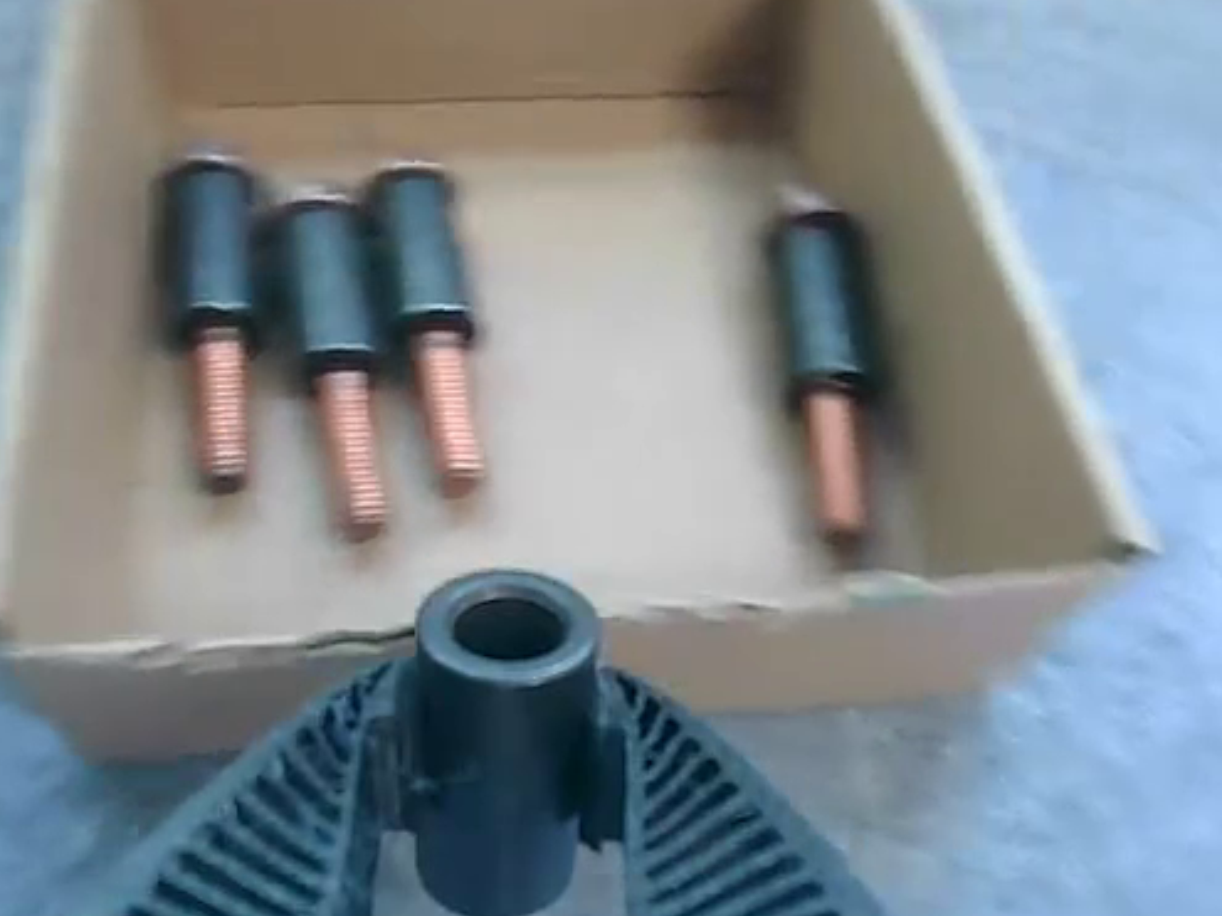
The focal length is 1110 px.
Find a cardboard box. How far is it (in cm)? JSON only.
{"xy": [618, 70], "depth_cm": 25.5}
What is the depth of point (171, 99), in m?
0.243
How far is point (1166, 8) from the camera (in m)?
0.297
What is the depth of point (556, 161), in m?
0.250
